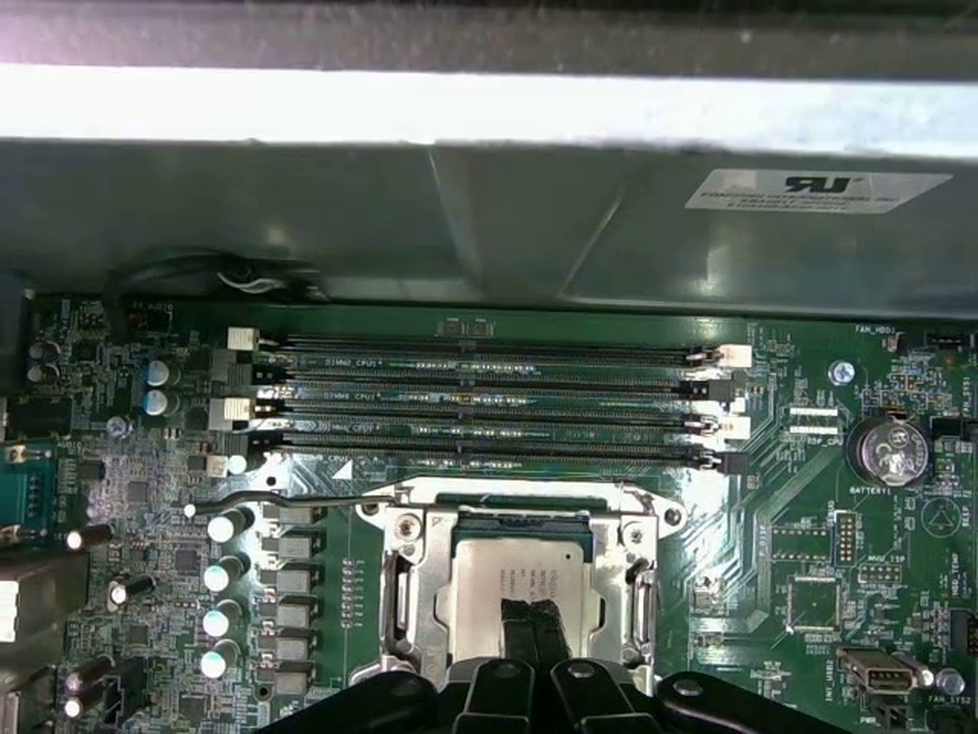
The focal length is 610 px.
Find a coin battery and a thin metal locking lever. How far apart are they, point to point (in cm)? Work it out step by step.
Coin battery: pixel (890, 448), depth ~ 18.2 cm
Thin metal locking lever: pixel (291, 502), depth ~ 18.5 cm
Gap in the image plane ~ 18.4 cm
Depth gap = 18.5 - 18.2 = 0.3 cm
Total distance = sqrt(gap in the image plane**2 + depth gap**2) = sqrt(18.4**2 + 0.3**2) = 18.4 cm
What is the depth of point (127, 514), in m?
0.19
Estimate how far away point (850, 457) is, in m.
0.19
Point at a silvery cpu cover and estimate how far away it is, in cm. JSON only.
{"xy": [411, 589], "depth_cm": 18.2}
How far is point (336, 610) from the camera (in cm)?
18.9
